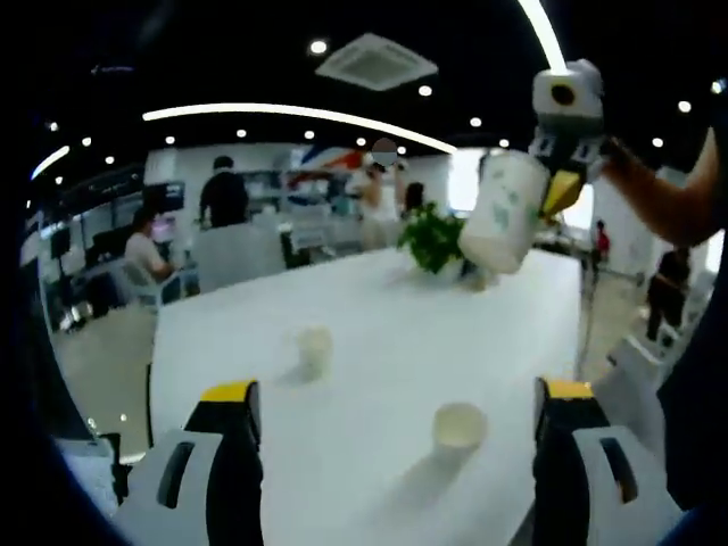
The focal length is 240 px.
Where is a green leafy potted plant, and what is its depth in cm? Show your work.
Pixel: (430, 233)
Edge pixels: (407, 224), (462, 256)
Apparent size = √((462 − 407)² + (256 − 224)²) = 64 px
Physical size ≈ 25.0 cm
Depth = focal length × physical size ÷ apparent size = 240 × 25.0 ÷ 64 = 93.8 cm
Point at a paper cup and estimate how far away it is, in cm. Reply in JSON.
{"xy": [498, 232], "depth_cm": 15.2}
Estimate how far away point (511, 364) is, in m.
0.484
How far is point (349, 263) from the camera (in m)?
1.278
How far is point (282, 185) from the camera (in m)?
4.661
